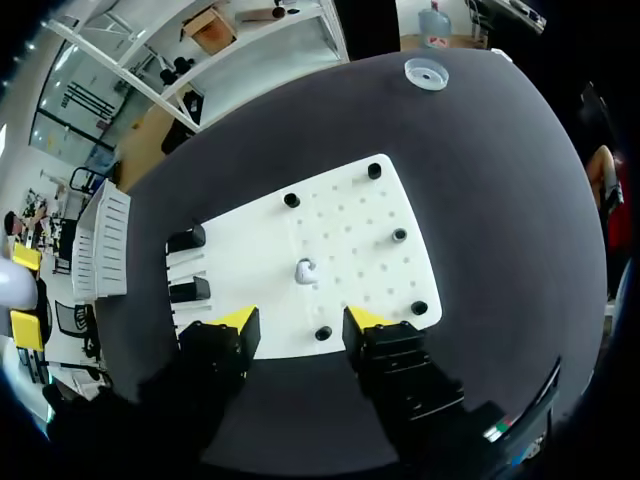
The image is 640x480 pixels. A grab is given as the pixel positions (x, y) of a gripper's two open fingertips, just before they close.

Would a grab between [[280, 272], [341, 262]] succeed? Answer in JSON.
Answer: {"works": true}

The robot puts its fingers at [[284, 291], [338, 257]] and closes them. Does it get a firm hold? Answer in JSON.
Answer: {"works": false, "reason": "blocked"}

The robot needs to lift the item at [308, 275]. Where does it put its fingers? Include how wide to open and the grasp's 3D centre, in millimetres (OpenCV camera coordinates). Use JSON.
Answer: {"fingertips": [[282, 266], [342, 284]], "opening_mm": 55, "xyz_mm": [3, 35, 176]}

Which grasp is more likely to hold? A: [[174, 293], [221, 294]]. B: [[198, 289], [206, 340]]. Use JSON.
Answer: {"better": "A", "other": "finger_hits_object"}

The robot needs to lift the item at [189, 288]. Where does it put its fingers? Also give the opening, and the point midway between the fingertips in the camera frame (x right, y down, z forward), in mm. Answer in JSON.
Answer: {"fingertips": [[192, 274], [198, 310]], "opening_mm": 43, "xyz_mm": [-128, 67, 211]}

